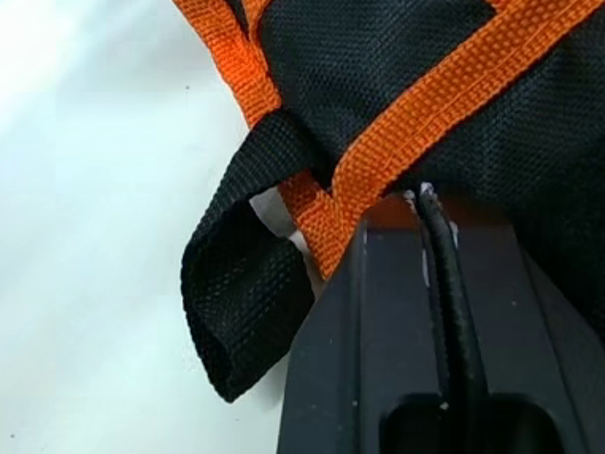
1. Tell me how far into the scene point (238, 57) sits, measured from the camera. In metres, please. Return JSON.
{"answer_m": 0.132}
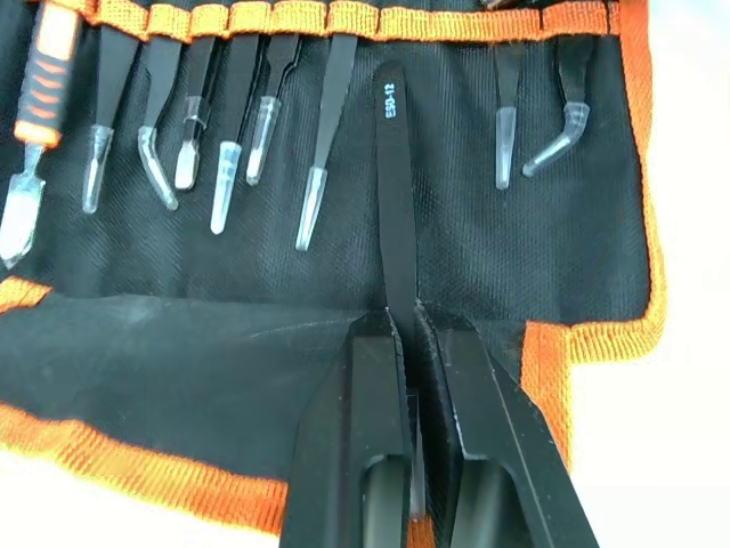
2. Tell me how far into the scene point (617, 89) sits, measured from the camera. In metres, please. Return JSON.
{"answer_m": 0.122}
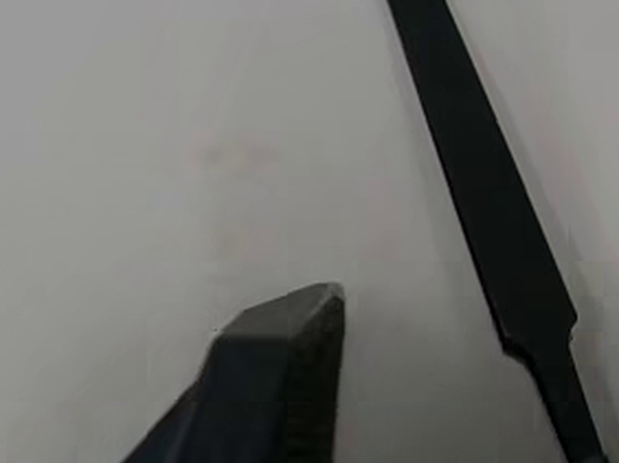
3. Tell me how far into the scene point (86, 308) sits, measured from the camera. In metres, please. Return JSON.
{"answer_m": 0.110}
